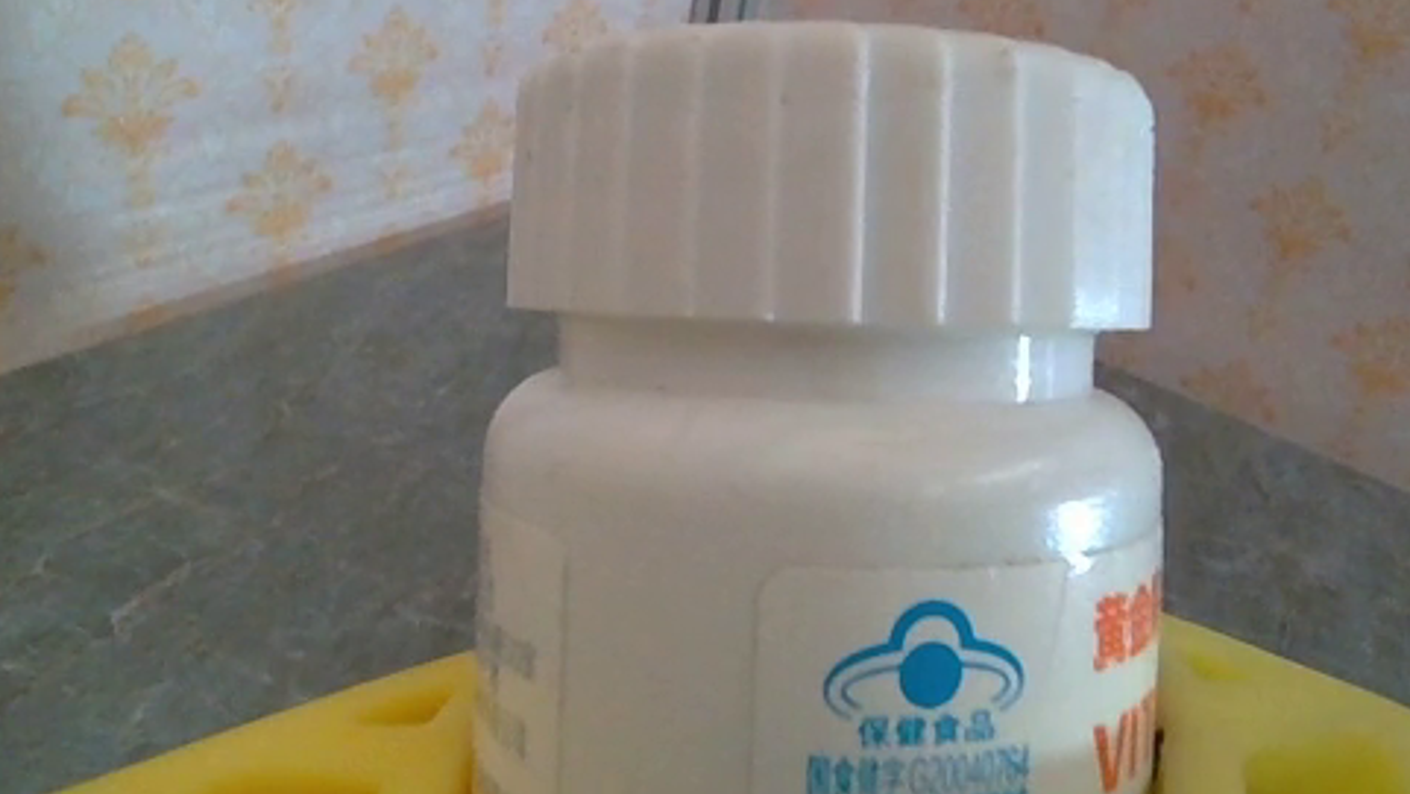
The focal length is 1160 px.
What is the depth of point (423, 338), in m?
0.55
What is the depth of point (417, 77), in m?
0.63
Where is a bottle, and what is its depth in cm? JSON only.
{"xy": [819, 552], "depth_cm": 5.5}
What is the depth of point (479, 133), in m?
0.69
